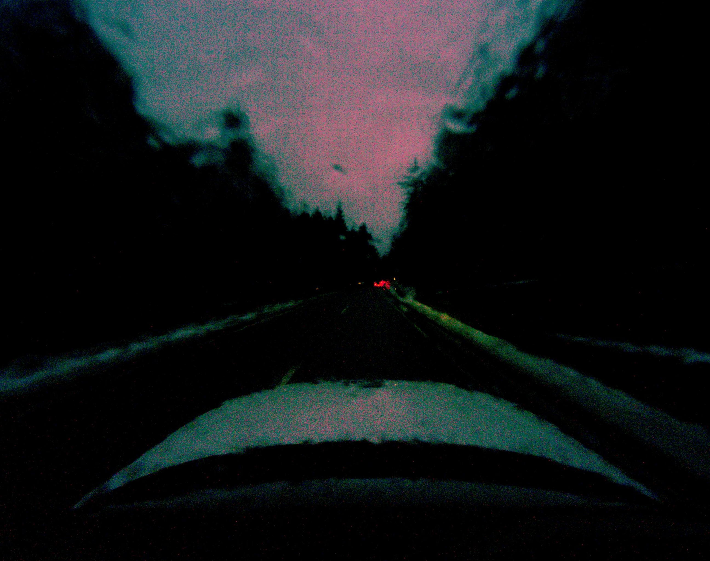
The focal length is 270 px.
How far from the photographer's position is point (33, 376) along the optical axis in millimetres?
5185

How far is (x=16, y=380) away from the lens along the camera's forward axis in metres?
5.00

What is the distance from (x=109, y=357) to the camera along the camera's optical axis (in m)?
6.20

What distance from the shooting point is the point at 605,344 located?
3.43m

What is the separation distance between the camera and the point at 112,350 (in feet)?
23.3

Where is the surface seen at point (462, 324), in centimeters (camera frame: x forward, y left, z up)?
(808, -312, -137)

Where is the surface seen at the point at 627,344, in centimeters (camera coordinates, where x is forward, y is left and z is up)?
(316, -318, -77)

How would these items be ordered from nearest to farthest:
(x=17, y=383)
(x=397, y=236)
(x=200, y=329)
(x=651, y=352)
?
1. (x=651, y=352)
2. (x=17, y=383)
3. (x=200, y=329)
4. (x=397, y=236)

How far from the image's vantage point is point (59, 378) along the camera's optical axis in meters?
4.66

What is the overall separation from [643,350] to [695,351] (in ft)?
1.22

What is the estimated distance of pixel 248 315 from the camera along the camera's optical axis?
14.5 metres

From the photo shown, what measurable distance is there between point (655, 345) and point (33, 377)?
385 inches

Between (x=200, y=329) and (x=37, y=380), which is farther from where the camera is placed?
(x=200, y=329)

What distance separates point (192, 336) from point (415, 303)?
37.1 feet

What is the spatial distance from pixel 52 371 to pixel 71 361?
0.90 m

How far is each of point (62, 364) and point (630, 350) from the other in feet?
32.9

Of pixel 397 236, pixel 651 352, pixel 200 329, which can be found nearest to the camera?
pixel 651 352

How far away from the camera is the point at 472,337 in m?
6.44

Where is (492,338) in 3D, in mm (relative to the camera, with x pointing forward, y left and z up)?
(5951, -2958, -1330)

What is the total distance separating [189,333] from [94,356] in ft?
8.19

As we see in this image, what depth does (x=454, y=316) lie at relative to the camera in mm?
9227

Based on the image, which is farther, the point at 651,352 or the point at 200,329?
the point at 200,329
